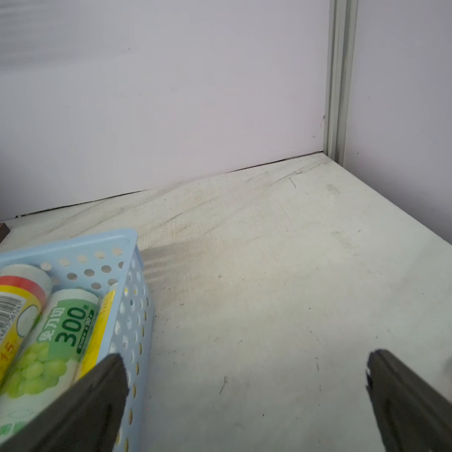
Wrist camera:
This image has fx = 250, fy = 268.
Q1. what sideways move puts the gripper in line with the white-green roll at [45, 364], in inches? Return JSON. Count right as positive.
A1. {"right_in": -5.4}

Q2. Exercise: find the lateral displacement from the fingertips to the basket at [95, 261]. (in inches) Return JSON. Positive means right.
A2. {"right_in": -5.3}

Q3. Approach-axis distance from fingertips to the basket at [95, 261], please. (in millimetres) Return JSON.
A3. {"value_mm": 123}

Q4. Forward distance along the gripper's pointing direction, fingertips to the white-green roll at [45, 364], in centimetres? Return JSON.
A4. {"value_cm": 4.9}

